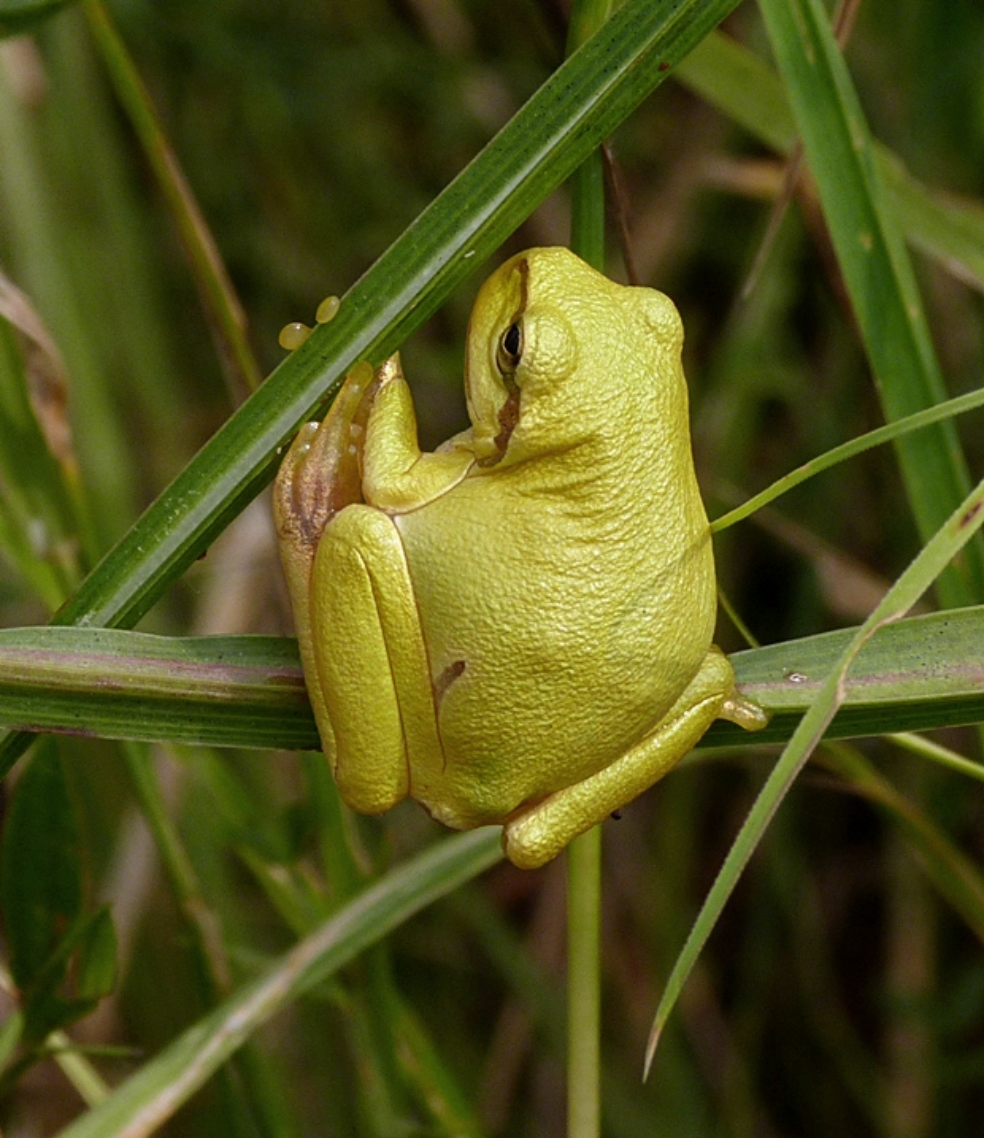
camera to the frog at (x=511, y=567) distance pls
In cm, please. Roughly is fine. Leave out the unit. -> 12
